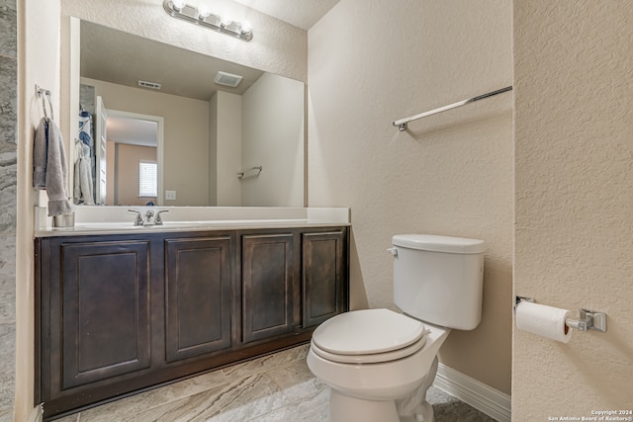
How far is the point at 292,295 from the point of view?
1.81m

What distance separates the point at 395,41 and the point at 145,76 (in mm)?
1572

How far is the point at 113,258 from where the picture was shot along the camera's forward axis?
1.30 m

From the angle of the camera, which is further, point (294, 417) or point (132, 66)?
point (132, 66)

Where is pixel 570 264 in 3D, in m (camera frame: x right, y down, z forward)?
(0.57, 0.12, 0.66)

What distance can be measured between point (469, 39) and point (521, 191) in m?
0.95

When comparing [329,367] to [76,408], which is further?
[76,408]

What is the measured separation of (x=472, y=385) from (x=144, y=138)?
2.27 meters

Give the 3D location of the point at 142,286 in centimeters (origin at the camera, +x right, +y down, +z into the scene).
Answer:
(-80, 35, 136)

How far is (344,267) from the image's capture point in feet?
6.72

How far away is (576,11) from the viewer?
65 cm

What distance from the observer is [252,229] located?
5.48 ft

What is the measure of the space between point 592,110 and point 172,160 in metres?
2.08

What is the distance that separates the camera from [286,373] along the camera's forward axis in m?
1.58

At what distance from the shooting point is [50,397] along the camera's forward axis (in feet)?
3.89

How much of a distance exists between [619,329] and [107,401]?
182 cm

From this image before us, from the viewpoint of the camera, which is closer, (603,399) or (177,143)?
(603,399)

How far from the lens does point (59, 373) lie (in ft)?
3.93

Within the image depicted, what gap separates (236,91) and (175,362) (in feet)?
5.97

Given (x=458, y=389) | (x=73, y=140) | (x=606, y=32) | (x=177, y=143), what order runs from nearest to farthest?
(x=606, y=32)
(x=458, y=389)
(x=73, y=140)
(x=177, y=143)

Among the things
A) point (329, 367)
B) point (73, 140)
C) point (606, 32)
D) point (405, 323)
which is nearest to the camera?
point (606, 32)

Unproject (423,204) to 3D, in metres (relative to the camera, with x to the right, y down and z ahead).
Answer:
(0.55, -0.04, 1.53)

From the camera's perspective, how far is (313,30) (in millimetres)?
2406
